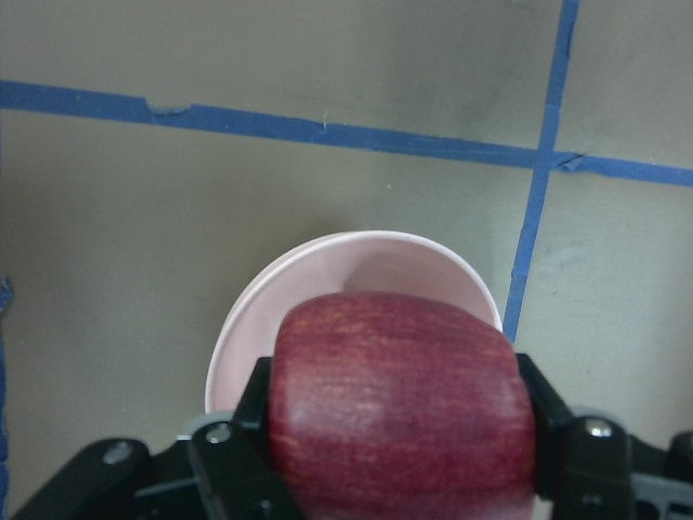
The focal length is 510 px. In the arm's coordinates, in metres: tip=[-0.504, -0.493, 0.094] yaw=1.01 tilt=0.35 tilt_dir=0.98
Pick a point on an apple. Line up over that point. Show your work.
Apple: at (403, 419)
Spot straight below the gripper: (391, 381)
Offset right in the picture ≈ -0.014 m (measured parallel to the ground, though from here the point appears right of the landing spot)
Offset up in the picture ≈ 0.010 m (measured parallel to the ground, though from here the point appears below the landing spot)
Picture right, in the arm's axes = (cos(yaw), sin(yaw)) = (cos(1.01), sin(1.01)) = (0.532, 0.847)
Picture up, in the arm's axes = (-sin(yaw), cos(yaw)) = (-0.847, 0.532)
Move = offset right × picture right + offset up × picture up = -0.014 × (0.532, 0.847) + 0.010 × (-0.847, 0.532) = (-0.016, -0.007) m
Goal = tip + move = (-0.504, -0.493) + (-0.016, -0.007) = (-0.520, -0.500) m
Distance to move = √((-0.016)² + (-0.007)²) = 0.017 m
Already lined up (within 0.02 m)? 0.017 < 0.02, so yes
